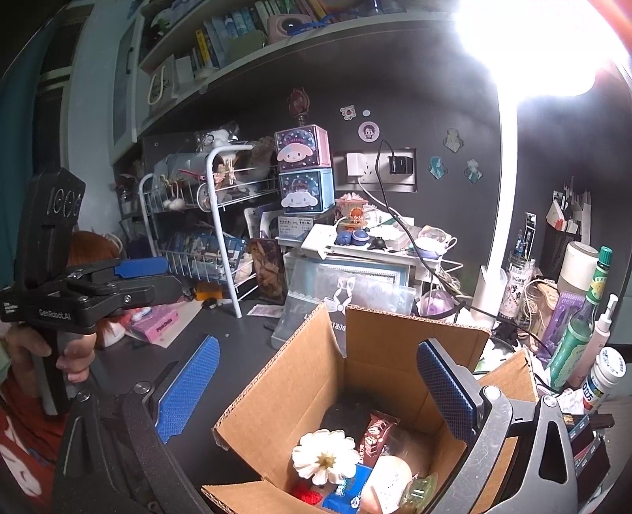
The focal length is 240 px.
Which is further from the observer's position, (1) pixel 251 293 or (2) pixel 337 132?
(1) pixel 251 293

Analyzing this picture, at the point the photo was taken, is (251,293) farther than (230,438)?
Yes

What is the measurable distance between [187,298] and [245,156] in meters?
0.399

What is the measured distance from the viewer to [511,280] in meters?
0.361

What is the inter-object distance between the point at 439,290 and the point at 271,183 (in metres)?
0.478

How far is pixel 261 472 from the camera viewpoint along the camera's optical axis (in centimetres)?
13.1

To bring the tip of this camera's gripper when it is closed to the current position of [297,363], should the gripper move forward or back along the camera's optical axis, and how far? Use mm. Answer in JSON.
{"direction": "forward", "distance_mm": 52}

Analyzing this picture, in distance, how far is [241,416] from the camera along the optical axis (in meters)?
0.127

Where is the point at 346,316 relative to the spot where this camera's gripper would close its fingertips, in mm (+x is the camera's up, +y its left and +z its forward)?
(-6, -27, 89)

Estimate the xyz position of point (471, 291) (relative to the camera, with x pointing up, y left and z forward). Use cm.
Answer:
(-5.1, -35.9, 47.7)

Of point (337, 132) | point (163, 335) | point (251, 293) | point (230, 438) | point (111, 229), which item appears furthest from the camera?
point (111, 229)

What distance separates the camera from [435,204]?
0.473 metres

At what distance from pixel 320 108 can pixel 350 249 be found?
1.213ft

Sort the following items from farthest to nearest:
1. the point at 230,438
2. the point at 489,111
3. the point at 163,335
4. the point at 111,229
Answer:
the point at 111,229 → the point at 163,335 → the point at 489,111 → the point at 230,438

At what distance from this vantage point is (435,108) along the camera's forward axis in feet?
1.267

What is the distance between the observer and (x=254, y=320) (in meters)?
0.517

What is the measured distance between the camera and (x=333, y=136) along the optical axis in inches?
20.54

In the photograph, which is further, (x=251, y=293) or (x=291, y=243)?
(x=251, y=293)

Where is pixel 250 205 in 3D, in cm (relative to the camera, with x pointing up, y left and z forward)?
(18.0, 18.4, 65.7)

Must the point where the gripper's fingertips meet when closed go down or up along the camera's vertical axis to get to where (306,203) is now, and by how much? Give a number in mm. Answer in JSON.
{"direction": "up", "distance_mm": 164}

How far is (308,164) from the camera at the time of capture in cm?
43.9

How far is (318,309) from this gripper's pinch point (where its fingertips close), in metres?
0.084

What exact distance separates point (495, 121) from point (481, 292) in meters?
0.358

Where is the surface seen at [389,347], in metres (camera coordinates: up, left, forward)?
(-0.072, -0.069, 0.211)

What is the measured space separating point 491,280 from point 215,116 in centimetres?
79.6

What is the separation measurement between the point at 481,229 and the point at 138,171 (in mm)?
1120

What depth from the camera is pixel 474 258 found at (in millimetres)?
459
